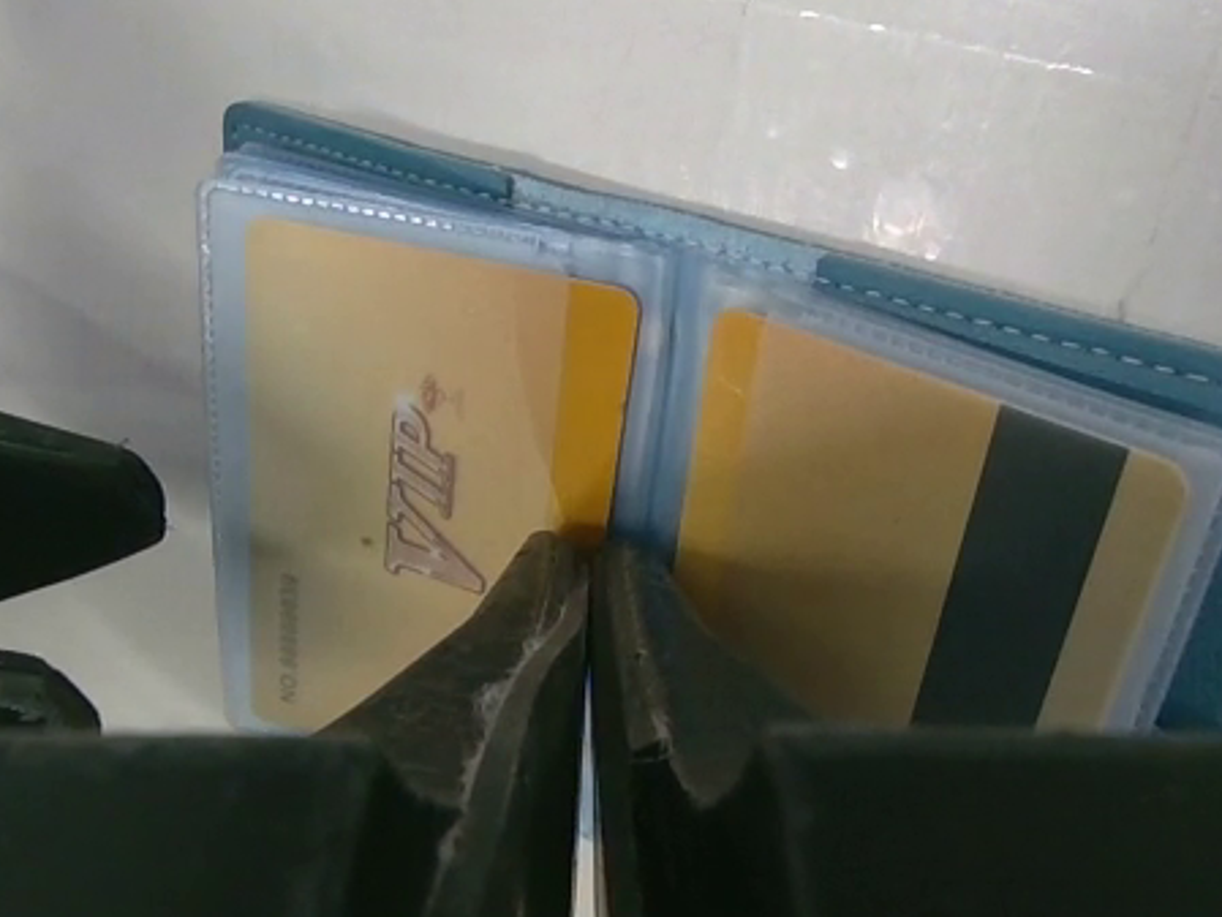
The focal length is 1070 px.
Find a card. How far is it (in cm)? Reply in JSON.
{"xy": [926, 553], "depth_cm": 12.0}
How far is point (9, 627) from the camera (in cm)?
26.4
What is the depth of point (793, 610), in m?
0.131
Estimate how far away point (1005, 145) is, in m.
0.111
